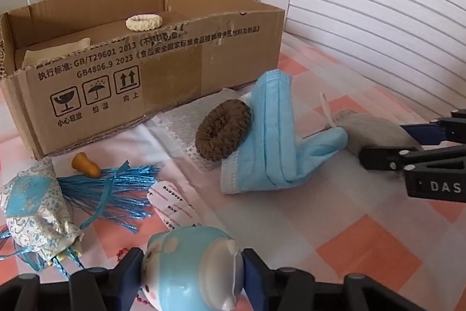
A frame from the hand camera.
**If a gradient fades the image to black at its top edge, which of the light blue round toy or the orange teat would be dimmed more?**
The orange teat.

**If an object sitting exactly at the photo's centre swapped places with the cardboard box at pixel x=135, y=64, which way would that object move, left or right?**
Left.

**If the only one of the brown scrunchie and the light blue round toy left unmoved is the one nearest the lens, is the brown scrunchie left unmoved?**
No.

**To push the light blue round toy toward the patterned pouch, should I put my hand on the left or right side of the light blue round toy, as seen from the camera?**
Right.

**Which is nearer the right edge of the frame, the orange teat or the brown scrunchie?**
The brown scrunchie.

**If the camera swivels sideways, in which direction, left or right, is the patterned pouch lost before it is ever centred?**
Right.

